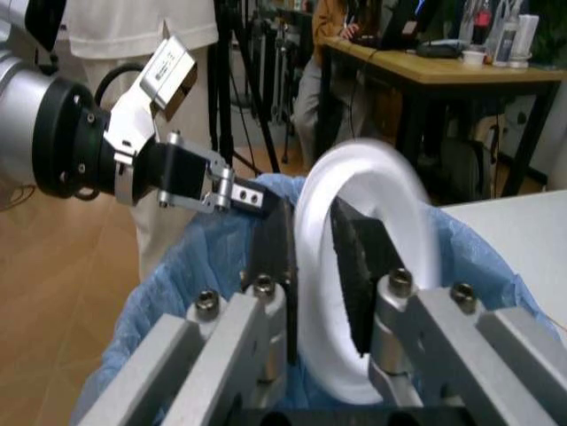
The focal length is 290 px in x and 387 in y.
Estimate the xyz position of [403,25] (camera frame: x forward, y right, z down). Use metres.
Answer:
(1.461, 0.621, -0.728)

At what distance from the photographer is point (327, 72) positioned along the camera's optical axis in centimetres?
186.0

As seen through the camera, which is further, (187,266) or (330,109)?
(330,109)

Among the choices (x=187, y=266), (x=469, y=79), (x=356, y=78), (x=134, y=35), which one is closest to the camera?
(x=187, y=266)

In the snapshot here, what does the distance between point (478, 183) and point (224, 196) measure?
73.99 inches

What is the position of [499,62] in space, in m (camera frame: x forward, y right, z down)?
(1.256, 0.955, -0.506)

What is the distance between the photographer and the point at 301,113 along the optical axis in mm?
1985

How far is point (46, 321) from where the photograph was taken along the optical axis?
118.7cm

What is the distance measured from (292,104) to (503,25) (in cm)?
161.1

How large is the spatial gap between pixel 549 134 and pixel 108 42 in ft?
9.441

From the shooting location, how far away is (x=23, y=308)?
1.225m

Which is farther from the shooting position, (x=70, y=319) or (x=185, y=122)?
(x=70, y=319)

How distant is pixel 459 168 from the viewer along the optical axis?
178.0 cm

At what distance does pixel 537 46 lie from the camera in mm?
1932

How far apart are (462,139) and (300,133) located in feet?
3.309

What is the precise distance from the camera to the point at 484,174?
166.4 cm

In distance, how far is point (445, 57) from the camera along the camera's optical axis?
1386mm
